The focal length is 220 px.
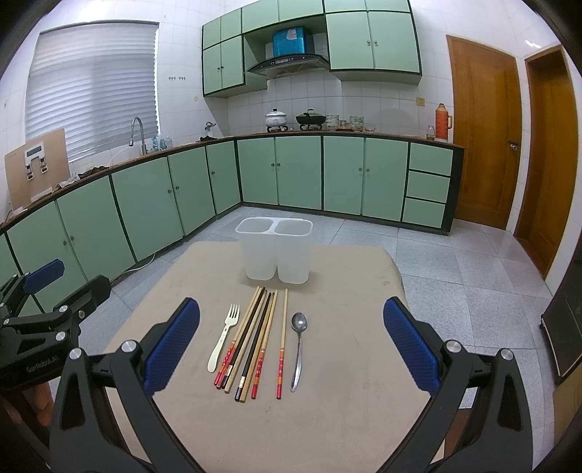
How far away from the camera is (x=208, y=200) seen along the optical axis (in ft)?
6.383

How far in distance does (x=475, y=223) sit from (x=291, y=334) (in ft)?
8.223

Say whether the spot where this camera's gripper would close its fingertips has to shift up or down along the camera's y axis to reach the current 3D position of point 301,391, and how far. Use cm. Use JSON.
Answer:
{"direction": "down", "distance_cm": 17.7}

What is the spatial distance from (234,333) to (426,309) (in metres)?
1.035

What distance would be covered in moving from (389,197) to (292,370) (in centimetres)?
173.2

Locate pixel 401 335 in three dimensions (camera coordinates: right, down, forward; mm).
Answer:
(51, 46, 89)

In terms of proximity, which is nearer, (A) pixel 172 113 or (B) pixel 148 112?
(B) pixel 148 112

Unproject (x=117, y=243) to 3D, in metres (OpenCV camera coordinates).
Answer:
(-1.210, 0.037, 1.200)

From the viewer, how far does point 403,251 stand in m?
1.479

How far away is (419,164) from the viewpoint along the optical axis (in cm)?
148.2

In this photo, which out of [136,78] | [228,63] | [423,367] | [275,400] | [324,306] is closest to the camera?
[423,367]

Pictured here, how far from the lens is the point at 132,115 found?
1.442 metres

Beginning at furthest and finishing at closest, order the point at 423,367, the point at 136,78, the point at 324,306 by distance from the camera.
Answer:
the point at 136,78
the point at 324,306
the point at 423,367

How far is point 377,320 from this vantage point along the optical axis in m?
0.364

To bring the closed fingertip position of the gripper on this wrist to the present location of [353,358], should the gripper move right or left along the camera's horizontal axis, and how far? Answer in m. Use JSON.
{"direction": "right", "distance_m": 0.094}

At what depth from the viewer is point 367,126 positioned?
194.1 centimetres

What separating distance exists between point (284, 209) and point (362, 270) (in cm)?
180.6

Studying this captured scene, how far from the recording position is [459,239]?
1.567 metres

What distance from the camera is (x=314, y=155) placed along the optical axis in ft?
6.075

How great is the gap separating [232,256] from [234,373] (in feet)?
1.129

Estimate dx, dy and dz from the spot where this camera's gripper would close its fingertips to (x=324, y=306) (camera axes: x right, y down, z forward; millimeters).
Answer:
(60, 93, 280)

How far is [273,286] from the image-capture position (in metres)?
0.469

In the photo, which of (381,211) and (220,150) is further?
(220,150)

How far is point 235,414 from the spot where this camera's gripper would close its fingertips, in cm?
23.4

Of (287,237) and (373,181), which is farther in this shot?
(373,181)

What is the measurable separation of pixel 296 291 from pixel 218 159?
1888 mm

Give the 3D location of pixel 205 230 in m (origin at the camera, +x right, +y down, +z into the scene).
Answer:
(-0.789, -0.071, 1.931)
